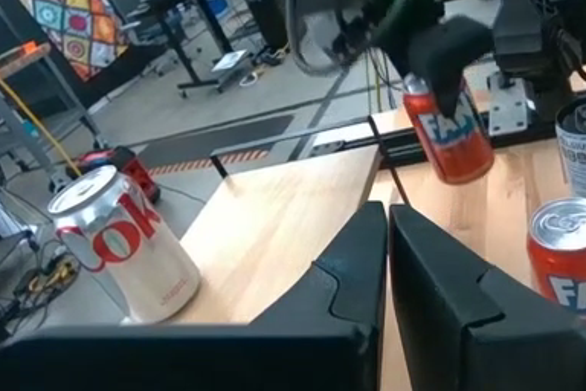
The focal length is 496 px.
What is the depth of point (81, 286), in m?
2.488
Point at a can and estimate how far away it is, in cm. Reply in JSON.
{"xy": [447, 133], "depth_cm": 48.8}
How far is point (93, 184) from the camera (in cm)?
36.4
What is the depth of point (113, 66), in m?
5.419
